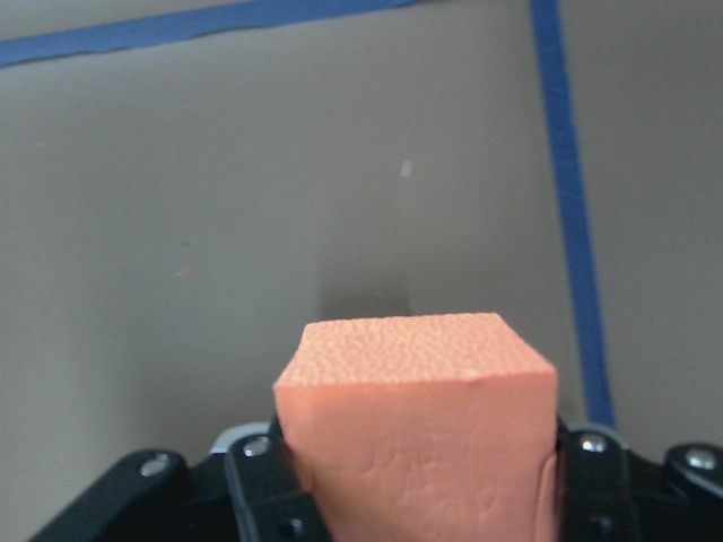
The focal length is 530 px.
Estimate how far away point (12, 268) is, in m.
0.192
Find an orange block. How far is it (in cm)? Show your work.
Location: (418, 420)
Endpoints: (282, 427), (555, 427)
Size in pixels = 555 − 282 = 273 px
Physical size ≈ 5.8 cm
Distance = focal length × physical size / size in pixels = 530 × 5.8 / 273 = 11.3 cm
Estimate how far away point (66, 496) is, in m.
0.199
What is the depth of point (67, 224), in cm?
19.0
